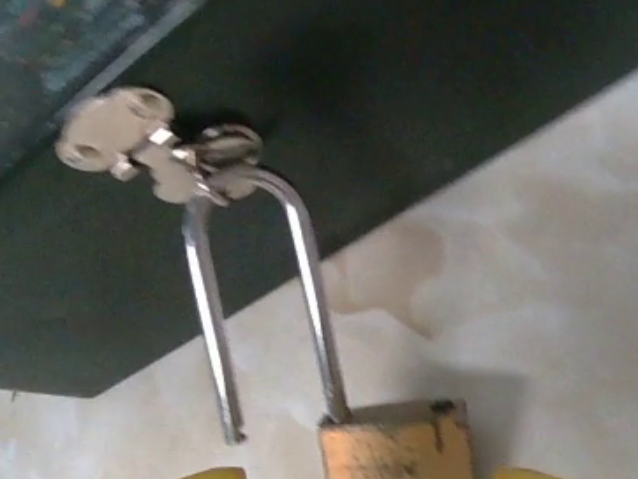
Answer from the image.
Question: What's the front-to-back distance from point [263, 127] to point [60, 263], relative to the camera, in meters?
Answer: 0.023 metres.

Question: What's the distance from my viewpoint to point [450, 337], in meters?
Answer: 0.156 metres.

Question: distance camera point [0, 83]
[meters]
Answer: 0.133 metres.

Question: what is distance of point [557, 157] to the camera
[meters]
Answer: 0.152 metres.

Question: Can you tell how far point [198, 27] is from the camera, in meters?
Answer: 0.106 metres.

Question: How much distance lies between point [450, 337] and point [0, 83], point to point, in meters?
Answer: 0.106 metres.

Question: I want to know how far point [237, 182] is from the camera. [meters]
Answer: 0.133 metres.

